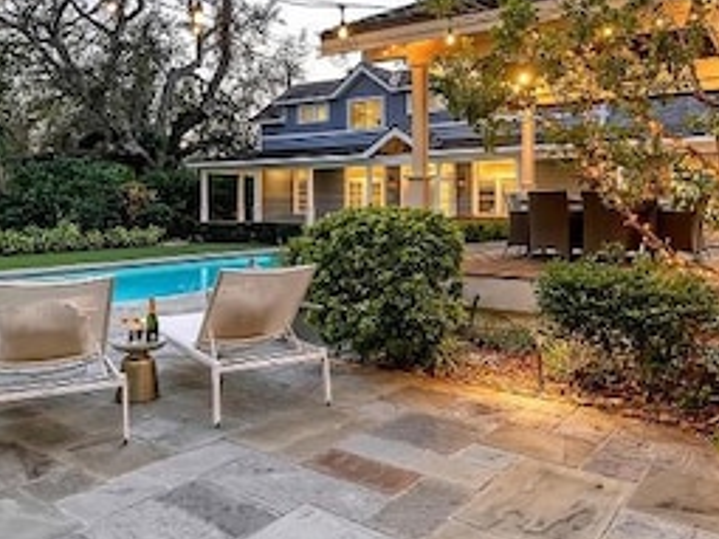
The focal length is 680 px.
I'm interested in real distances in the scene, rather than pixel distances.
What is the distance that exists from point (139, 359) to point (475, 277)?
12.8ft

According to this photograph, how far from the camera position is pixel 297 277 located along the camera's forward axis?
4.56 m

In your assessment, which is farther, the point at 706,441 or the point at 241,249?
the point at 241,249

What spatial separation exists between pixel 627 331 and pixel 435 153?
14225 mm

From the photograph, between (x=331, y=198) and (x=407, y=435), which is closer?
(x=407, y=435)

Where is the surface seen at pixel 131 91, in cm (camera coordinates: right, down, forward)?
(-782, -618, 2265)

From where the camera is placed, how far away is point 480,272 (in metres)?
7.60

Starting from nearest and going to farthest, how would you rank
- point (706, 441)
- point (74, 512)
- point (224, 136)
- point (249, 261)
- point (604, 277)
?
1. point (74, 512)
2. point (706, 441)
3. point (604, 277)
4. point (249, 261)
5. point (224, 136)

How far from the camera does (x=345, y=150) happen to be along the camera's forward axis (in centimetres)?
2106

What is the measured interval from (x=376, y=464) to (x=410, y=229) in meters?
2.11

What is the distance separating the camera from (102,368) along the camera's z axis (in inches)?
172

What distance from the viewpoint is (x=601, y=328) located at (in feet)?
15.8

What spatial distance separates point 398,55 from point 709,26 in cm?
529

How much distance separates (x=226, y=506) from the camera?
3.14m

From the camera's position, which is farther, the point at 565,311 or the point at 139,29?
the point at 139,29

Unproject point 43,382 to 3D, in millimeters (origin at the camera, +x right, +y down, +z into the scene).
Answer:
(-2046, 696, 4511)

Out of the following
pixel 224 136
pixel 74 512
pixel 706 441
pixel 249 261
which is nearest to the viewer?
pixel 74 512

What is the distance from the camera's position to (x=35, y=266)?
13150 mm

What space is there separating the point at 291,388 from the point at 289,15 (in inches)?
872

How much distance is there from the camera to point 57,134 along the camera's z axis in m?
22.8

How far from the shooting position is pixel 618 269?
4826 millimetres

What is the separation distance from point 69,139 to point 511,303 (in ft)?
66.8

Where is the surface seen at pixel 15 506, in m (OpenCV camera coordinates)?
(-1.50, 1.01, 3.11)
